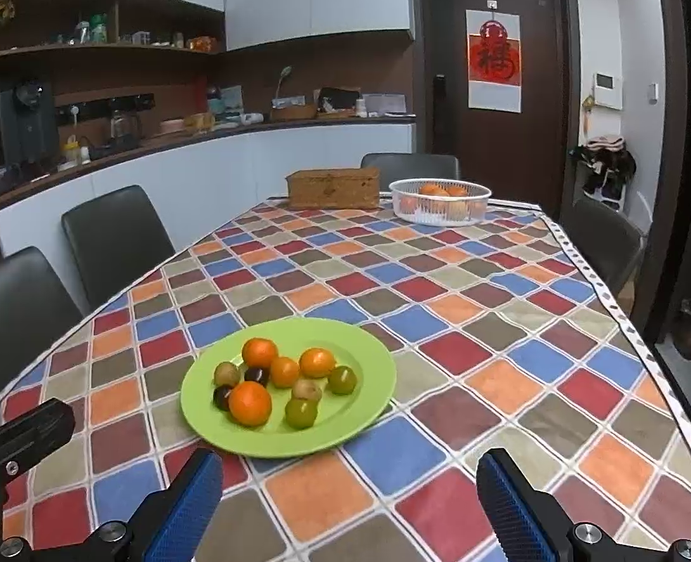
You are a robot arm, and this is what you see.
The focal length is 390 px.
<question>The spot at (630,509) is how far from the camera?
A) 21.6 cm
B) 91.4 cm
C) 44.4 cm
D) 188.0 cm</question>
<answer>A)</answer>
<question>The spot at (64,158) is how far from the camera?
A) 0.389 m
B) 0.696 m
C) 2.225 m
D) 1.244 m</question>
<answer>D)</answer>
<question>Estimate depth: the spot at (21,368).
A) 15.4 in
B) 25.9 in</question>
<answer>B)</answer>
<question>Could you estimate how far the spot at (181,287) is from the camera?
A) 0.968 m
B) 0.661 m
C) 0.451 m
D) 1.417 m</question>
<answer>B)</answer>
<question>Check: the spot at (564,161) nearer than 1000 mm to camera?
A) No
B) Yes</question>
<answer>A)</answer>
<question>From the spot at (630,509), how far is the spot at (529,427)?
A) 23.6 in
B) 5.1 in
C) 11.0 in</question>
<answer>B)</answer>
